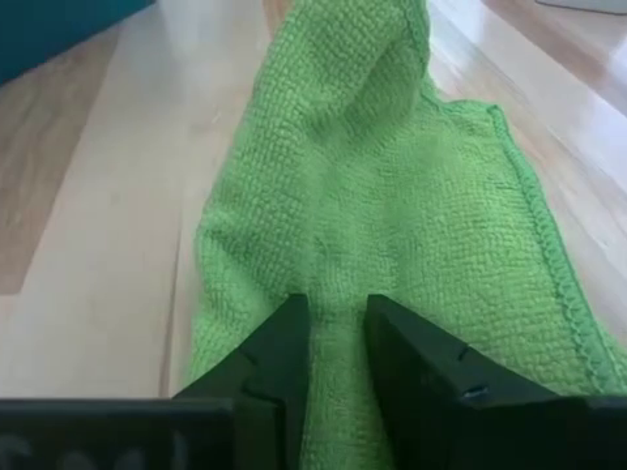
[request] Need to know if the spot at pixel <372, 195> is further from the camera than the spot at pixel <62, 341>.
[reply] yes
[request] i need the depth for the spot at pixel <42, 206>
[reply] 0.138 m
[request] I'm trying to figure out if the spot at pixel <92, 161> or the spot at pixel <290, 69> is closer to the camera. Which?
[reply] the spot at pixel <290, 69>
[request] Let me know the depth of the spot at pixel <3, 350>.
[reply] 0.102 m
